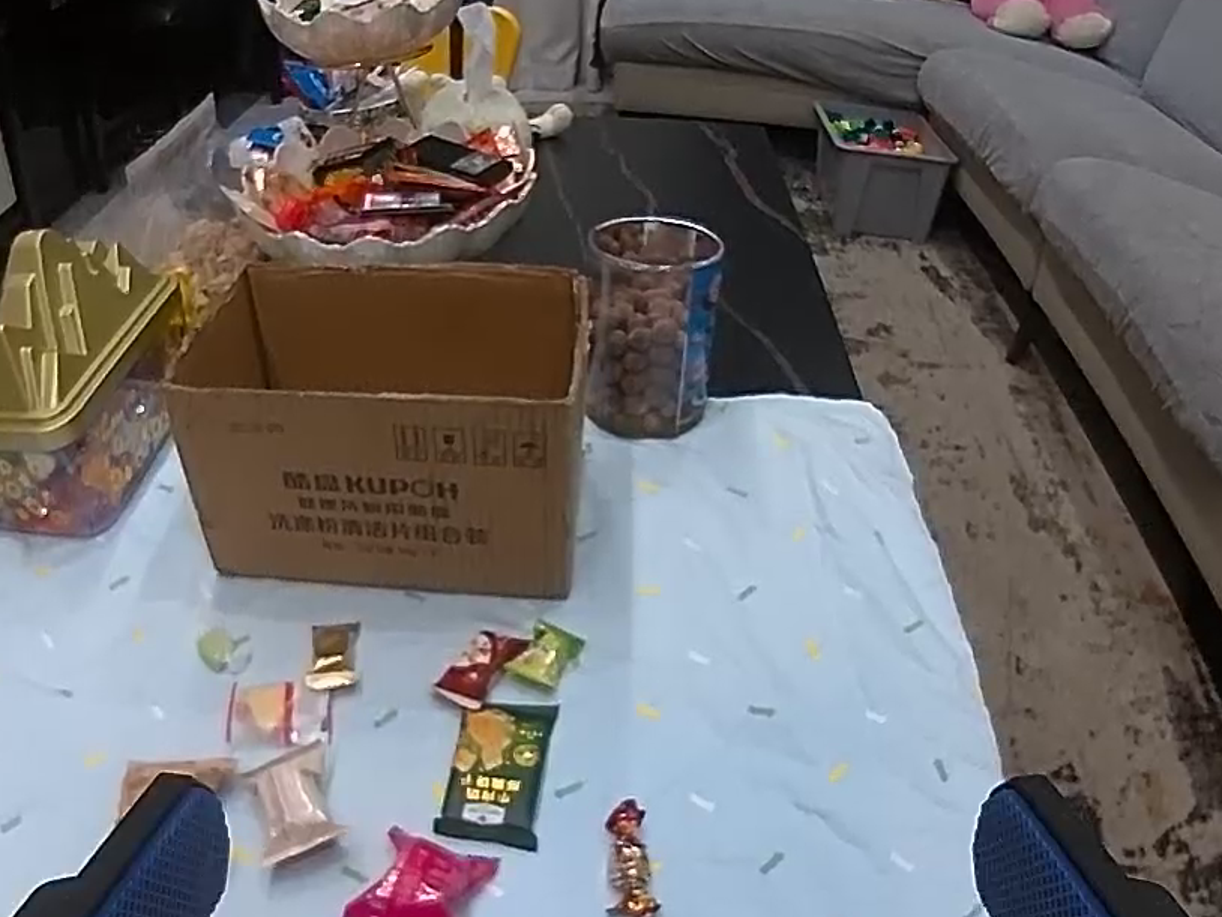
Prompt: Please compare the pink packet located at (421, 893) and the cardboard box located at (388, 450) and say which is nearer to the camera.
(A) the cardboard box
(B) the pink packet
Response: B

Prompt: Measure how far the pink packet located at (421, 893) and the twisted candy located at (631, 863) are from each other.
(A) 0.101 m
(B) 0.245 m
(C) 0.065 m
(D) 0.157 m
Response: A

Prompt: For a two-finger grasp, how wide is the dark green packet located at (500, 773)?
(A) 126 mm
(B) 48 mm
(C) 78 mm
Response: B

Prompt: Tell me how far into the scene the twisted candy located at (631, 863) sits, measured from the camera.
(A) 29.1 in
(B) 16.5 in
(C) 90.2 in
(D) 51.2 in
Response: B

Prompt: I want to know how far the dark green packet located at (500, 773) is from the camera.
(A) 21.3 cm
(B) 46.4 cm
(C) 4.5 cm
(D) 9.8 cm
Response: B

